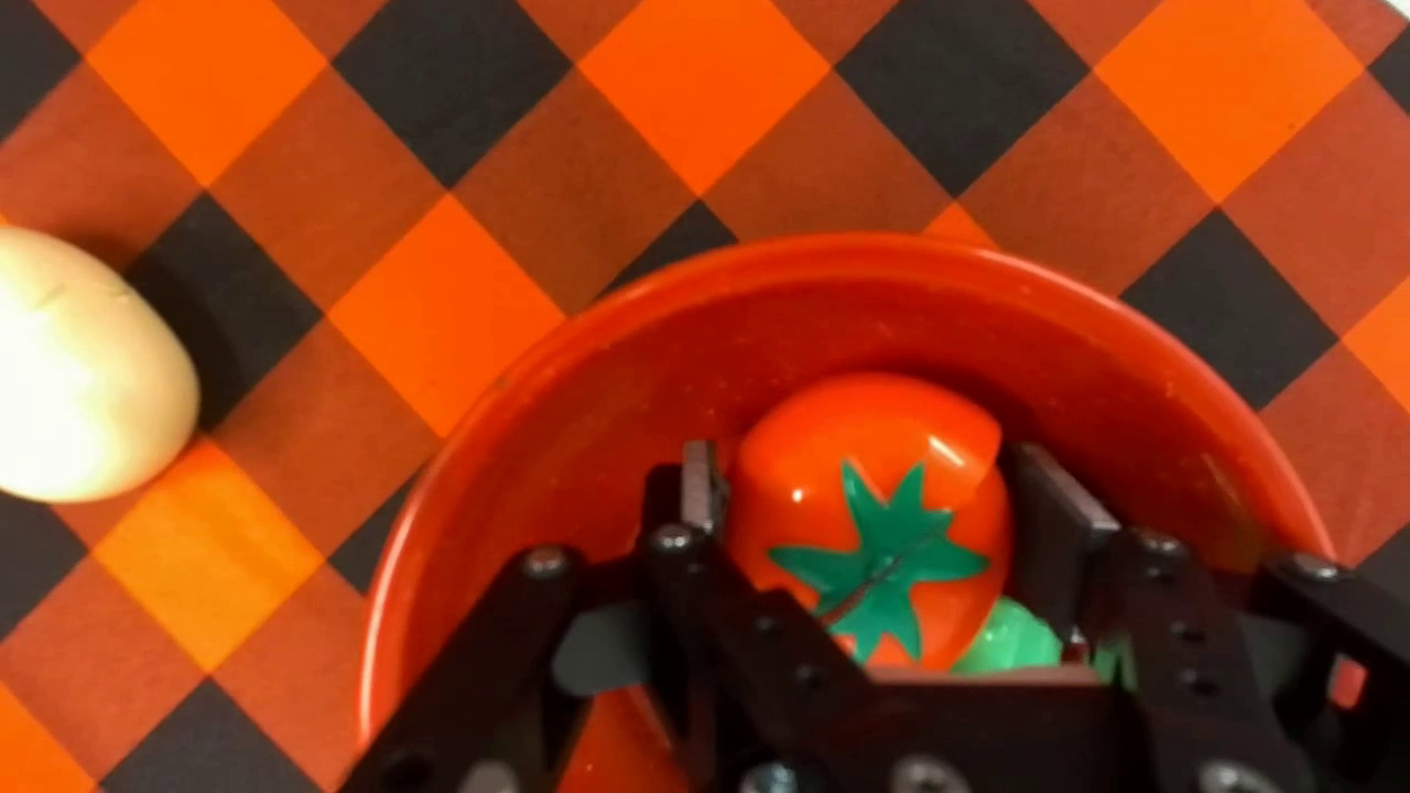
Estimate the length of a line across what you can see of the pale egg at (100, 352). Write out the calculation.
Physical size ≈ 4.9 cm
Edge pixels: (100, 260), (100, 499)
Size in pixels = 499 - 260 = 239 px
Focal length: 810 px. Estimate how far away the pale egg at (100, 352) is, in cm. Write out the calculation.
Depth = focal length × physical size / size in pixels = 810 × 4.9 / 239 = 16.6 cm
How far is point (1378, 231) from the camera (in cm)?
17.2
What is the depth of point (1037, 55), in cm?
17.4
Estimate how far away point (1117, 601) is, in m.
0.104
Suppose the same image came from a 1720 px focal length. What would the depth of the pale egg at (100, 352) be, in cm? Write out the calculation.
Depth = focal length × physical size / size in pixels = 1720 × 4.9 / 239 = 35.3 cm
